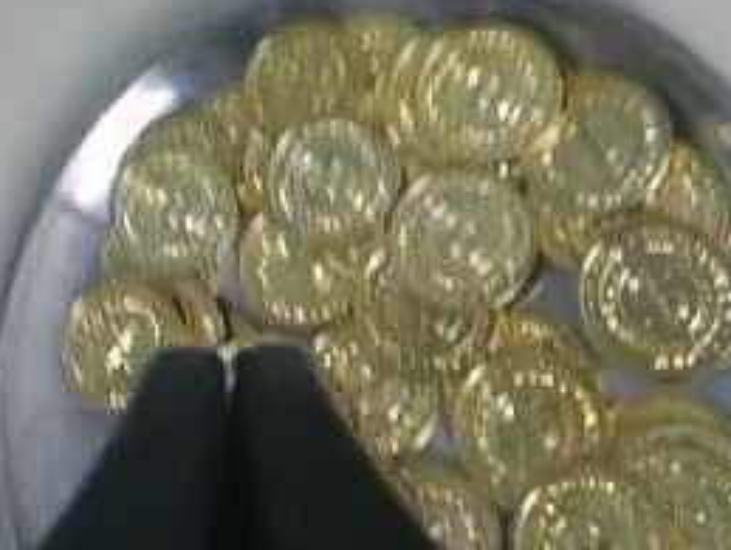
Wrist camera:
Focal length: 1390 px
Input: what depth is point x=252, y=100 at
Answer in a sentence.
Output: I'd say 34.9 centimetres.
Input: Compute the depth of point x=71, y=83 in camera coordinates. Tell me briefly.
Output: Depth: 37.9 centimetres.
Input: How far are the plate near x=38, y=376 and point x=71, y=463 from each other? Tell me briefly.
Output: approx 2.4 centimetres
Input: How far does the plate near x=38, y=376 lie from the point of view of this shot? Tell me briefly.
Output: Around 35.8 centimetres.
Input: Is point x=393, y=229 less than 20 centimetres from the camera?
Output: no
Input: distance from camera to point x=103, y=1? Answer in a sentence.
Output: The depth is 38.1 centimetres.
Input: Which would the camera see as farther away: point x=311, y=542 or point x=71, y=463? Tell me briefly.
Output: Point x=71, y=463.
Input: What's the camera depth reading for point x=627, y=385? Answer in a sentence.
Output: Its depth is about 30.5 centimetres.
